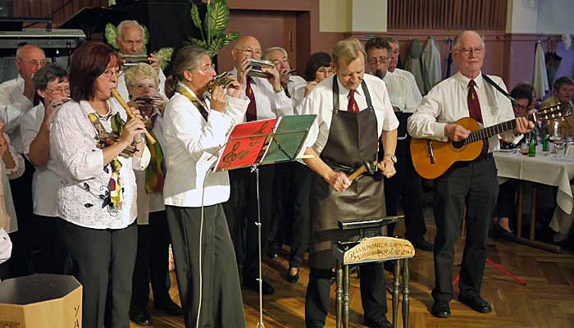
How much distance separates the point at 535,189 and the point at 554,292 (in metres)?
1.20

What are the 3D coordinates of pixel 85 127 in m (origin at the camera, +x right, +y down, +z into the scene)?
(-0.94, -0.17, 3.07)

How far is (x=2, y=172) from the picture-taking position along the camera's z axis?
3309 mm

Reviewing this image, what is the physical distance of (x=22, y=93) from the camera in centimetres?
426

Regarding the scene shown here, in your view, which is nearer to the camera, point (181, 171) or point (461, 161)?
point (181, 171)

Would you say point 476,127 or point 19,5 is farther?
point 19,5

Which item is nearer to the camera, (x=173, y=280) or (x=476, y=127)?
(x=476, y=127)

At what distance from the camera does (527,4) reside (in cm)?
837

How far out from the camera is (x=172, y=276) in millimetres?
4977

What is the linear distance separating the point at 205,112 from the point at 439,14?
5716mm

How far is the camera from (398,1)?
26.6 feet

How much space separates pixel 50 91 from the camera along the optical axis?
12.0 feet

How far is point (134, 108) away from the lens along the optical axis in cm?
351

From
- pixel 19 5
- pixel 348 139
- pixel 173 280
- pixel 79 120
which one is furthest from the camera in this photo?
pixel 19 5

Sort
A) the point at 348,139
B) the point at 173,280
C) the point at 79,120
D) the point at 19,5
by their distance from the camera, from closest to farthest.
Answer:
the point at 79,120 < the point at 348,139 < the point at 173,280 < the point at 19,5

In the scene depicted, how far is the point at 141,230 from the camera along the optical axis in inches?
157

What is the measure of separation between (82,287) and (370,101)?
183cm

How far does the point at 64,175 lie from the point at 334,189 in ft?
4.70

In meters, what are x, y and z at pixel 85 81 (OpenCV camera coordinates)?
(-0.94, -0.39, 3.09)

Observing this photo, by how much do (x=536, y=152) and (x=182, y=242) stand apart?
3.67 m

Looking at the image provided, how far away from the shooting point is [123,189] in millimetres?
3166

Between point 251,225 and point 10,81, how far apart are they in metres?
1.93

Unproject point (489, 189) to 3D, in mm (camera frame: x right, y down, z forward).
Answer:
(1281, 163, 4160)
